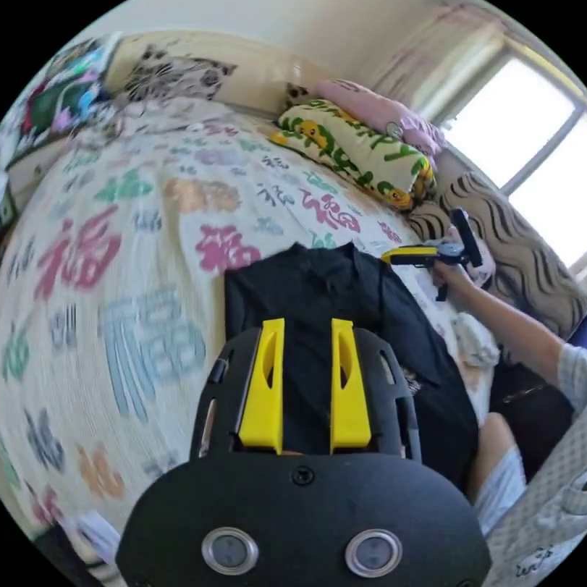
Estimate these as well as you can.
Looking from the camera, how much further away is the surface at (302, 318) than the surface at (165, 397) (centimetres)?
12.6 cm

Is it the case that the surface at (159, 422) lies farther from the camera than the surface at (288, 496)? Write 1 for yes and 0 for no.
1

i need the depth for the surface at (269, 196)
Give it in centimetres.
52.4 cm

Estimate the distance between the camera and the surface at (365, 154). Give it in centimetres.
83.2 cm

